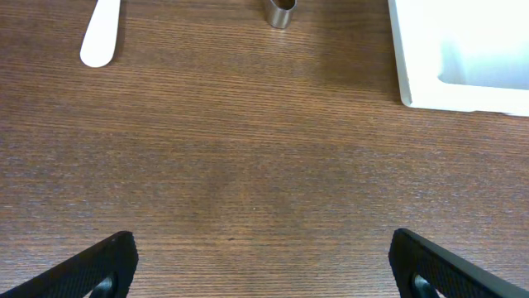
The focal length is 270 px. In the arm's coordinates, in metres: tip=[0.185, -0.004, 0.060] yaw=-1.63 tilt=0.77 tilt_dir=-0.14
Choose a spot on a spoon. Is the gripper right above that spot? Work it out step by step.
Spoon: pixel (97, 46)
Going straight down, the gripper lands at: (253, 241)
Offset right in the image: about -0.116 m
Offset up in the image: about 0.132 m
Image right, in the arm's axes = (cos(yaw), sin(yaw)) = (cos(-1.63), sin(-1.63)) = (-0.059, -0.998)
Image up, in the arm's axes = (-sin(yaw), cos(yaw)) = (0.998, -0.059)
Move = offset right * image right + offset up * image up = -0.116 * (-0.059, -0.998) + 0.132 * (0.998, -0.059) = (0.139, 0.108) m
Target = tip + move = (0.185, -0.004) + (0.139, 0.108) = (0.324, 0.104) m
Length of the move = sqrt(0.139^2 + 0.108^2) = 0.176 m
Lined up (within 0.02 m)? 0.176 >= 0.02, so no
